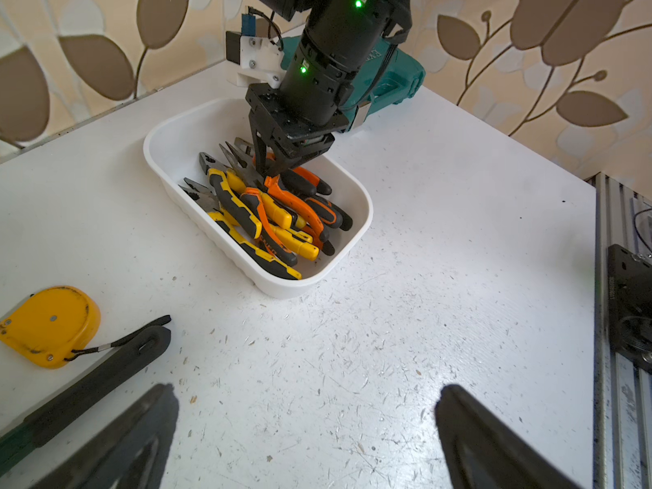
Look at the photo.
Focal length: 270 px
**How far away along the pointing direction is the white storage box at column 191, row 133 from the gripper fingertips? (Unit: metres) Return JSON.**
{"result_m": 0.309}

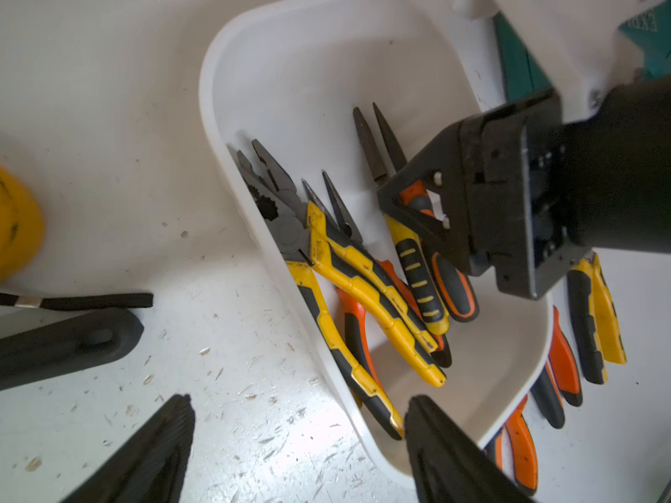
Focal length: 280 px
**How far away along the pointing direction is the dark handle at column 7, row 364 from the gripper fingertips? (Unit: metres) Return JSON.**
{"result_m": 0.031}

